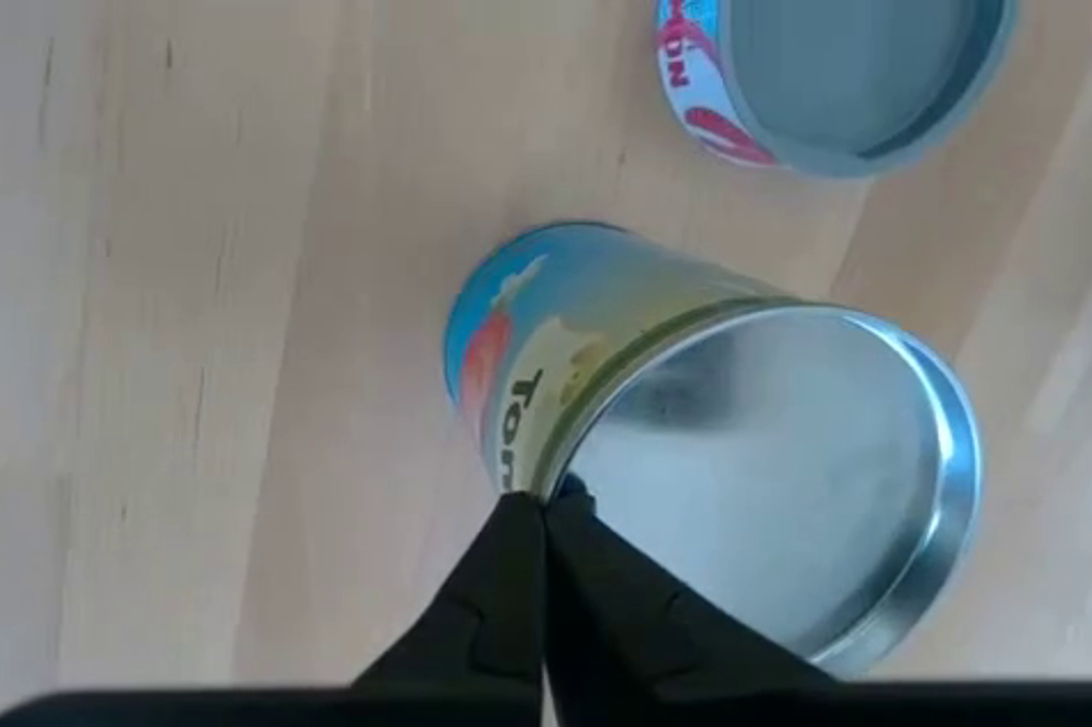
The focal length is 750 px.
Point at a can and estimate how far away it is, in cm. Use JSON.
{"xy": [753, 420], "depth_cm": 12.2}
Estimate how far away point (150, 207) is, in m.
0.17
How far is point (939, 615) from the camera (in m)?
0.24
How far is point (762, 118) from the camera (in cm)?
15.4
